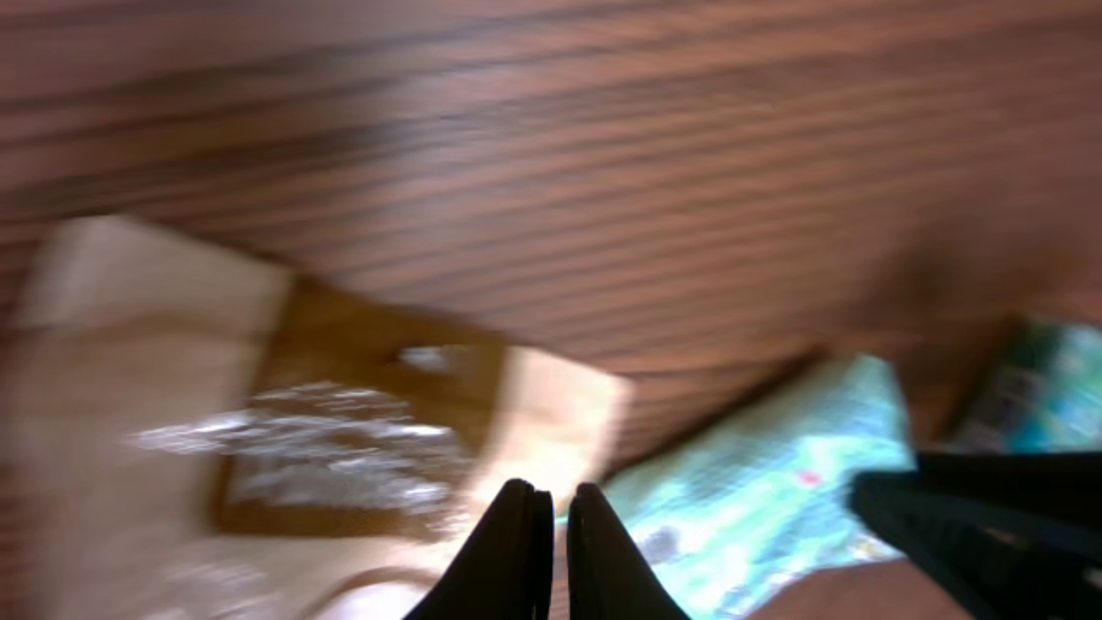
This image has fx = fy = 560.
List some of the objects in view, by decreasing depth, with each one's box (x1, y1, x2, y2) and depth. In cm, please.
- teal plastic packet: [947, 319, 1102, 453], 23.1 cm
- light blue plastic packet: [604, 356, 914, 618], 18.3 cm
- beige and brown package: [7, 217, 628, 620], 14.2 cm

